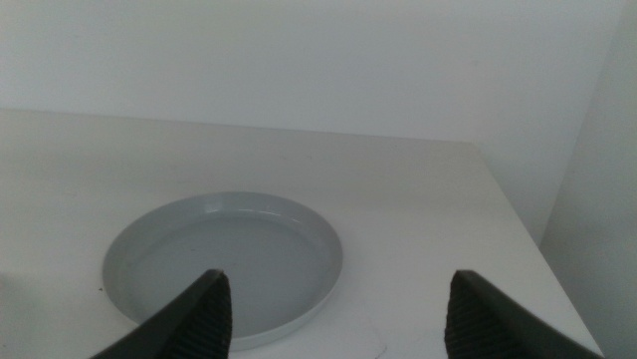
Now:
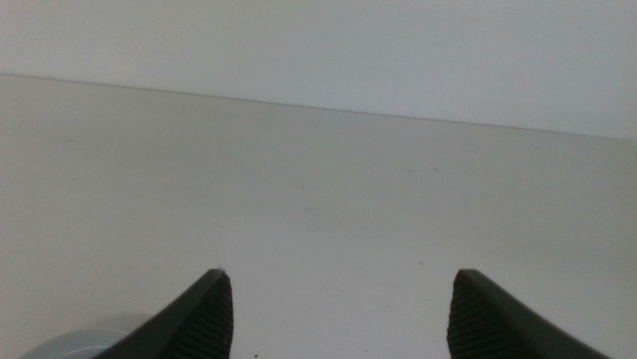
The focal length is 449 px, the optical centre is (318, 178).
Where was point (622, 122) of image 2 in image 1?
[462, 126]
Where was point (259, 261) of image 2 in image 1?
[113, 215]
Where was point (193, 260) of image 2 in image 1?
[31, 214]
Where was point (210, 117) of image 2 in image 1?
[77, 118]
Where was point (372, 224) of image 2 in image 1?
[244, 188]
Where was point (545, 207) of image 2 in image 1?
[406, 179]
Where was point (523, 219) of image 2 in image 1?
[387, 186]
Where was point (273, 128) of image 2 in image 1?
[145, 128]
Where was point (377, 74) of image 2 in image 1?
[252, 80]
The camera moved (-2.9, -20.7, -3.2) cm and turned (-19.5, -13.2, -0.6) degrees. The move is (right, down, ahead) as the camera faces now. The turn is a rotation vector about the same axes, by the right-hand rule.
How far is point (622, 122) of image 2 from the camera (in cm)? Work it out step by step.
In image 1: (462, 126)
Lens distortion: small
With the camera's turn undone = (462, 126) rotated by (19.5, 13.2, 0.6) degrees = (615, -57)
Parallax in y = -57 - 122 = -179 px
Pixels from centre = -57 - 178 = -235 px
Depth = (focal length * move down - pixels from centre * move ahead) / parallax = (449 * (-20.7) - (-235) * (-3.2)) / (-179) = (-9294.3 - 752) / (-179) = -10046.3 / (-179) = 56.1 cm
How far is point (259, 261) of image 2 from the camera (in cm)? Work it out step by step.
In image 1: (113, 215)
Lens distortion: small
With the camera's turn undone = (113, 215) rotated by (19.5, 13.2, 0.6) degrees = (225, 60)
Parallax in y = 60 - 261 = -201 px
Pixels from centre = 60 - 178 = -118 px
Depth = (focal length * move down - pixels from centre * move ahead) / parallax = (449 * (-20.7) - (-118) * (-3.2)) / (-201) = (-9294.3 - 377.6) / (-201) = -9671.9 / (-201) = 48.1 cm
